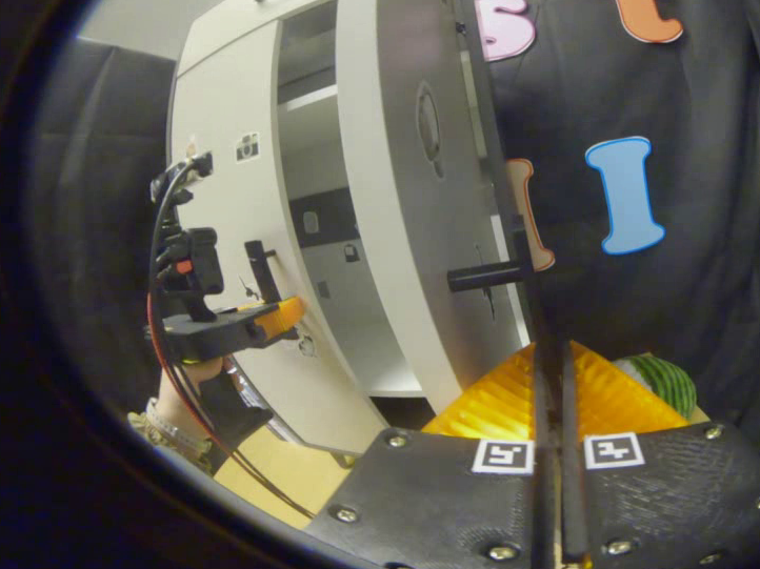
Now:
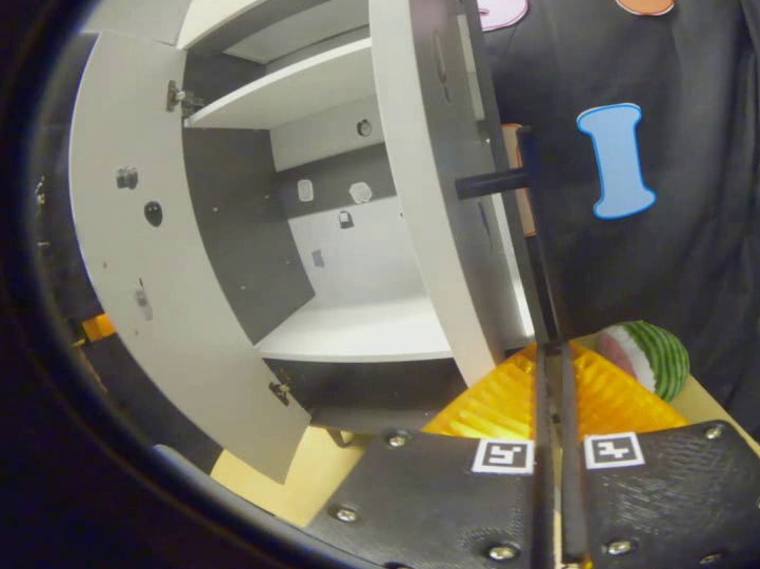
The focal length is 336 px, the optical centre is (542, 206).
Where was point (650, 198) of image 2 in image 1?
[659, 232]
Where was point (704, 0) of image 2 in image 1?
[713, 25]
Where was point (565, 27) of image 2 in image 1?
[573, 57]
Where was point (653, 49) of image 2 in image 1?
[662, 79]
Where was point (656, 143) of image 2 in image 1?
[665, 177]
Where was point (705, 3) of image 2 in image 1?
[714, 28]
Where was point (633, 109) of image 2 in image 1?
[642, 143]
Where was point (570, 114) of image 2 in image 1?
[578, 148]
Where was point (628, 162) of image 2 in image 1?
[637, 197]
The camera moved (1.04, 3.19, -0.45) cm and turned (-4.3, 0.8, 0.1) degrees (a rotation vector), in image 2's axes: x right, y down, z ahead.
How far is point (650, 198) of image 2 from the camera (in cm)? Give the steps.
Same point in image 1: (659, 232)
Lens distortion: small
Without the rotation = (659, 232) rotated by (4.3, -0.8, -0.1) degrees = (653, 206)
Shift in y = 206 - 198 = 8 px, too small to triangulate
Depth ≈ 75.4 cm
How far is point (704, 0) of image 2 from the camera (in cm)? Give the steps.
Same point in image 1: (713, 25)
Lens distortion: too large to triangulate
Depth ≈ 63.7 cm
